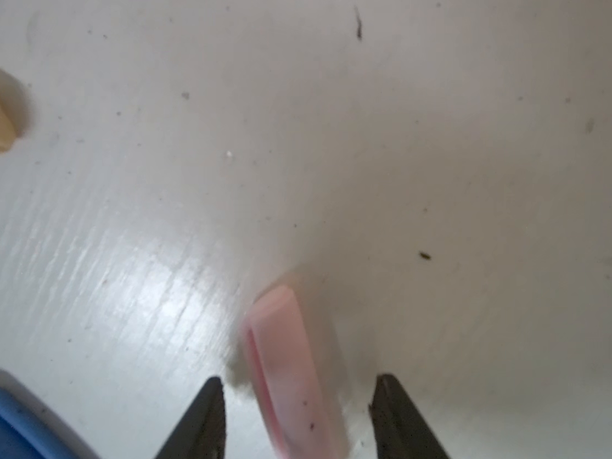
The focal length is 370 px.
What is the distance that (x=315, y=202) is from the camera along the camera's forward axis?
0.304 feet

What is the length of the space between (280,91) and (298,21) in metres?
0.015

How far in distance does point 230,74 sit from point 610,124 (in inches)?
3.61

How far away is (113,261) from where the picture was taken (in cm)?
9.6

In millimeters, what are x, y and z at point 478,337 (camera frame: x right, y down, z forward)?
(46, 27, 103)

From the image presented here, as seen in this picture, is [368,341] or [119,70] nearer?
[119,70]

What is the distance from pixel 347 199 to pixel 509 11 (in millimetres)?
55

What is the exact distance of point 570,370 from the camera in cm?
10.6

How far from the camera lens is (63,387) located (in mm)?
108

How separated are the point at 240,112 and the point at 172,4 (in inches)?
1.07

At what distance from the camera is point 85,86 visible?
0.276ft

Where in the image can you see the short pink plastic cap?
(281, 335)

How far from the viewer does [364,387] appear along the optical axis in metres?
0.108

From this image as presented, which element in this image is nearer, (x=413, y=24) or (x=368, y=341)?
(x=413, y=24)

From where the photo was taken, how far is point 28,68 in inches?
3.26

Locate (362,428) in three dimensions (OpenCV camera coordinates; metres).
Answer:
(0.016, 0.052, 0.111)

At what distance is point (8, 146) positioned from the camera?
8.3 cm
